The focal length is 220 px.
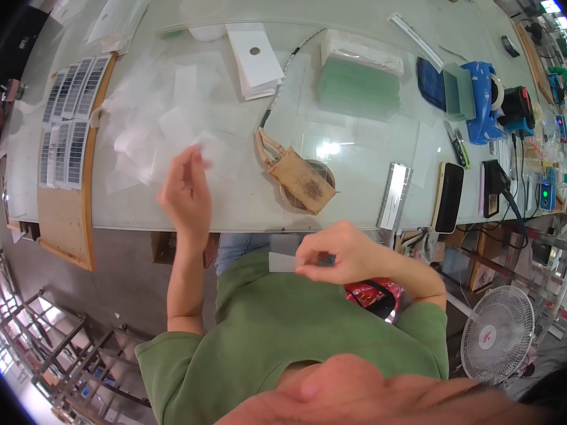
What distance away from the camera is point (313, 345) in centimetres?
24.2

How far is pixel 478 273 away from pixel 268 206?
1297mm

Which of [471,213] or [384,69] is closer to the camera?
[384,69]

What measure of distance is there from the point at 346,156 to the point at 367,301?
2.220 feet

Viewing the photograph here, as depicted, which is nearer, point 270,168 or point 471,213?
point 270,168

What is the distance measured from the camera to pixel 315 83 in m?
0.33

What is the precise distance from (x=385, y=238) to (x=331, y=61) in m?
0.85

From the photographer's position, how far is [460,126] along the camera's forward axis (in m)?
0.36

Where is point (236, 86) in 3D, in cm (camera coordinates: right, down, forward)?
(-8.3, -21.8, 32.5)

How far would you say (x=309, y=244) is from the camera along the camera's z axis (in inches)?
9.94

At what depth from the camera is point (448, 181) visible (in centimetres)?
36.9

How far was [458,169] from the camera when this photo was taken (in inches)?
14.52

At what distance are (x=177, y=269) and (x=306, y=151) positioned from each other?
0.29m

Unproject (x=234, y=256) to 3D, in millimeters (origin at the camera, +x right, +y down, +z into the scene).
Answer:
(-116, 105, 504)

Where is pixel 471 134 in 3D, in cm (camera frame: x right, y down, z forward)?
(46.8, -19.3, 36.1)

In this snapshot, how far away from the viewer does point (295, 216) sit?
0.38 metres

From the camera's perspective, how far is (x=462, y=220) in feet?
1.36

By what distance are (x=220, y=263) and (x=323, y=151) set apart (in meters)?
0.36

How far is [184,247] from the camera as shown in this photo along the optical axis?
28.2 centimetres

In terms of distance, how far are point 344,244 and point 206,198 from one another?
18.0 cm
